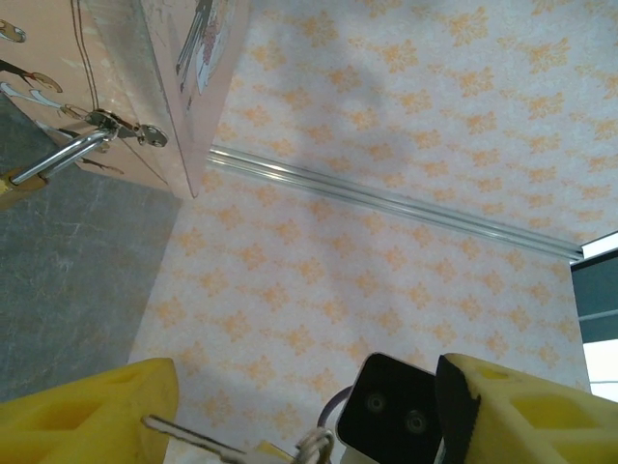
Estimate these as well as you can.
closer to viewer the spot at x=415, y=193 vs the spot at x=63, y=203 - The spot at x=63, y=203
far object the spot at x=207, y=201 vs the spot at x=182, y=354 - The spot at x=207, y=201
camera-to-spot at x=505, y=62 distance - 52.7 cm
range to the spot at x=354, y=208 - 86.5 cm
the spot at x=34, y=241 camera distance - 24.4 cm
